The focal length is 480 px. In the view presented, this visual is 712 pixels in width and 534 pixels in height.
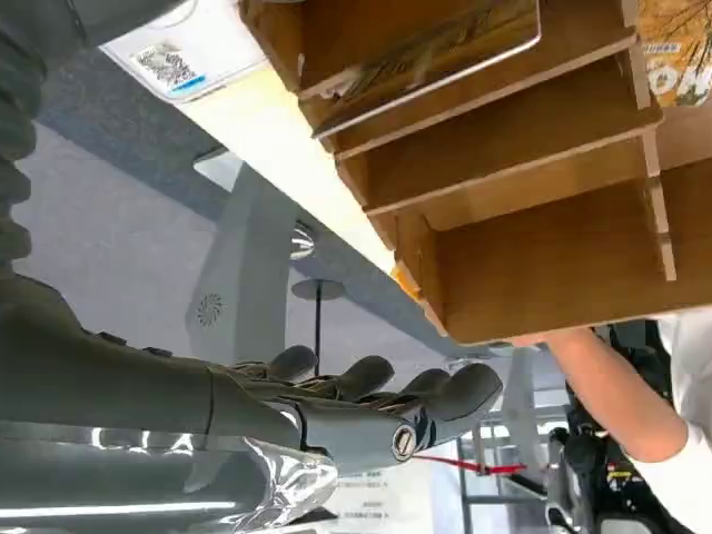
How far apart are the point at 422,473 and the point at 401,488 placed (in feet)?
0.872

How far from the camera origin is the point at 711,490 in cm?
70.3

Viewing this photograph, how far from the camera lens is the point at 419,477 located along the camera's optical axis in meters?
4.760

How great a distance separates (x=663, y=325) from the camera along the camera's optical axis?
0.907 m

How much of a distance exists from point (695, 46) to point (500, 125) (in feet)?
0.269

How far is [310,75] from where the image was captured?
16.0 cm

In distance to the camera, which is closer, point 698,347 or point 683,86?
point 683,86

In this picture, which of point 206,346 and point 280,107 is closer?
point 280,107

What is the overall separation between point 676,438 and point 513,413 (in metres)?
2.803

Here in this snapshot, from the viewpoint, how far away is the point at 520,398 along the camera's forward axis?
334.0 centimetres

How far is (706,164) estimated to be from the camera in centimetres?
20.7

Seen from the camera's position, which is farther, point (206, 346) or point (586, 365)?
point (206, 346)

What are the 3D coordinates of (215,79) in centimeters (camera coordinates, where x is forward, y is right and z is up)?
(21.8, -6.4, 8.5)

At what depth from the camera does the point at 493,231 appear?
0.237m

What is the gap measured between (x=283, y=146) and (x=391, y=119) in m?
0.152

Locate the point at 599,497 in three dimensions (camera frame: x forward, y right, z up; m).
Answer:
(1.641, 0.834, -0.794)

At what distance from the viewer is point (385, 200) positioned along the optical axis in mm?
185

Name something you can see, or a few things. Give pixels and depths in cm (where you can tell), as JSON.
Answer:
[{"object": "packet", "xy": [690, 38], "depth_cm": 18.0}, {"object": "card", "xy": [425, 61]}]
